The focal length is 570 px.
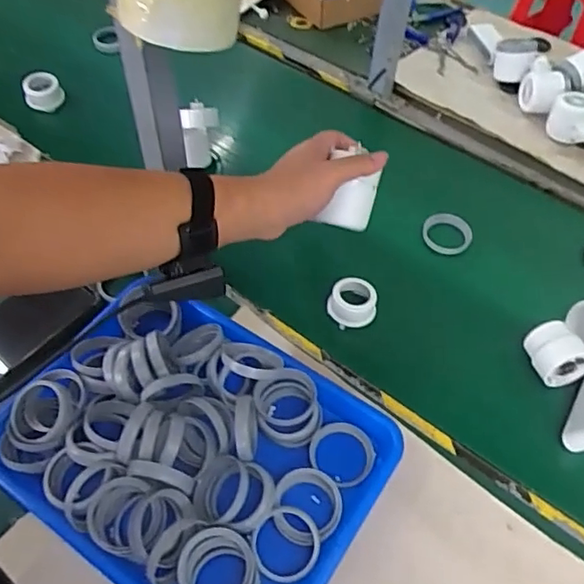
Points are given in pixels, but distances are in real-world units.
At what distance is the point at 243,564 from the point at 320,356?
223 mm

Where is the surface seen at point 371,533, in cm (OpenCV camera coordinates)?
(7.0, 21.2, 50.2)

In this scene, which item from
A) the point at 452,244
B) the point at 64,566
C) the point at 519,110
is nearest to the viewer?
the point at 64,566

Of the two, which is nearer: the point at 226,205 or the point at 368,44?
the point at 226,205

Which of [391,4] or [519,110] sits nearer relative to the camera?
[391,4]

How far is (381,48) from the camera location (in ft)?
2.81

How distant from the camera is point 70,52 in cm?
104.0

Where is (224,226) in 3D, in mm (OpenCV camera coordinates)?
(-59, -58, 504)

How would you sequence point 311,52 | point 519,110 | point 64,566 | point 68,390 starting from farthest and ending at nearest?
point 311,52
point 519,110
point 68,390
point 64,566

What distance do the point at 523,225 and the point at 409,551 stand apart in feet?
1.48

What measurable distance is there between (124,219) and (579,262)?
563 mm

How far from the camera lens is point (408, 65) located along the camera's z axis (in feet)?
3.21

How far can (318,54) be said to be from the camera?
100.7 cm

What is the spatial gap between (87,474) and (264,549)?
167 millimetres

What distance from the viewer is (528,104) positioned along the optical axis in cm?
88.4

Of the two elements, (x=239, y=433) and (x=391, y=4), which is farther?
(x=391, y=4)

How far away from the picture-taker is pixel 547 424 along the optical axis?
1.986 ft

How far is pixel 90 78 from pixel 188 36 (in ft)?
2.51

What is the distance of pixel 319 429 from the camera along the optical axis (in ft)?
1.79

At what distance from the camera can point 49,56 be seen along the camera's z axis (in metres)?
1.04

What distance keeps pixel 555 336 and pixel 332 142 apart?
1.002 feet

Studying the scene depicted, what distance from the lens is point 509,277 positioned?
2.242 ft

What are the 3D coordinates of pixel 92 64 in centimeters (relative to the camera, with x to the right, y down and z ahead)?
(-36.3, -41.3, 104.0)
